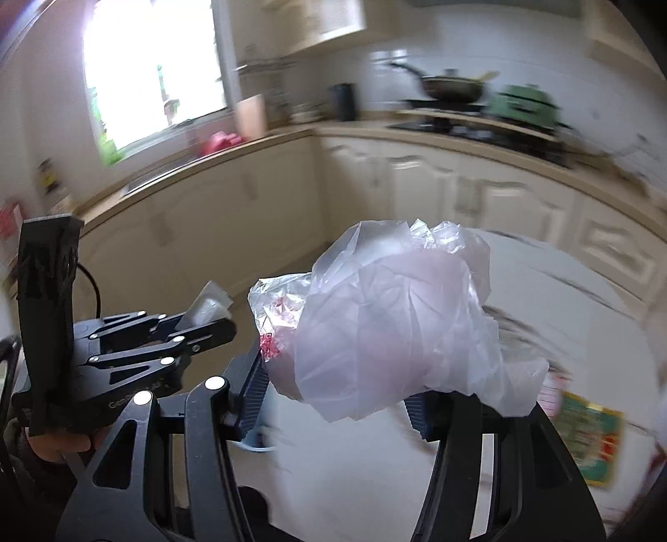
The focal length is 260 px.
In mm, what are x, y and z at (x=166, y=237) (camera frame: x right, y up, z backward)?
(-691, 127, -920)

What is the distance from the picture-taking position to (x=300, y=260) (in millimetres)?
1511

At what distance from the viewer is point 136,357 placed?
122 mm

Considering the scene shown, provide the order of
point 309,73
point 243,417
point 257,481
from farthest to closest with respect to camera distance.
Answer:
1. point 309,73
2. point 257,481
3. point 243,417

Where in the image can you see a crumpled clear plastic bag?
[388,326]

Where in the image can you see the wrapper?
(208,305)

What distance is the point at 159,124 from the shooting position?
114.2 cm

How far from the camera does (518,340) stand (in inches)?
9.33

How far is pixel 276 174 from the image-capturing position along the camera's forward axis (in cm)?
117.1

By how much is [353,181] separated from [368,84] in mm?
829

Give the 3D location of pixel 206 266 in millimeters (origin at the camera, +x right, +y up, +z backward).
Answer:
(-584, 7, -1109)

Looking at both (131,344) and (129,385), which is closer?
(129,385)

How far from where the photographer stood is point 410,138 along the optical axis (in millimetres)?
834

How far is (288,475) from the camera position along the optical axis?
0.17 m

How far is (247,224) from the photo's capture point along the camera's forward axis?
46.38 inches

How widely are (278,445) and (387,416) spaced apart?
0.10 meters

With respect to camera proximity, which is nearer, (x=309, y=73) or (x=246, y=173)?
(x=246, y=173)

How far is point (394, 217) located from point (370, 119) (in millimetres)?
643

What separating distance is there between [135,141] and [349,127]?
127.4 centimetres
